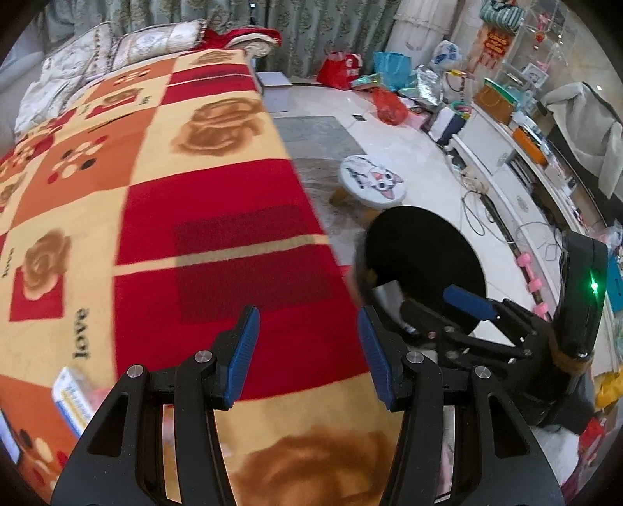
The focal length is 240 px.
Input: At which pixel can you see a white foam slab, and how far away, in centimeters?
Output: white foam slab not visible
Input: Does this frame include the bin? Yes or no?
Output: yes
